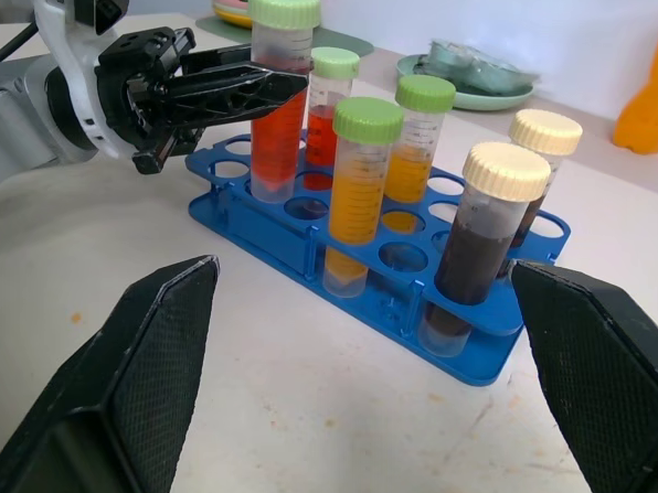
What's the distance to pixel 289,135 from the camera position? Maybe 263 mm.
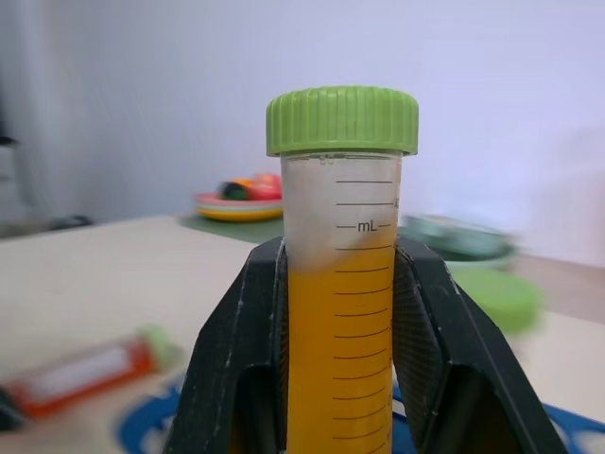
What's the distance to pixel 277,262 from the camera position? Maybe 80 mm.
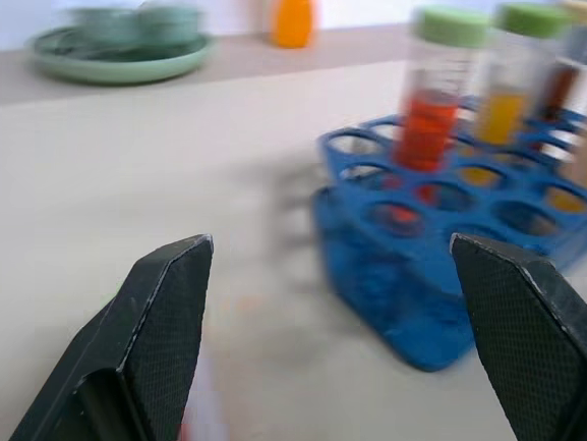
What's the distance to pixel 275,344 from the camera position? Maybe 178 mm.
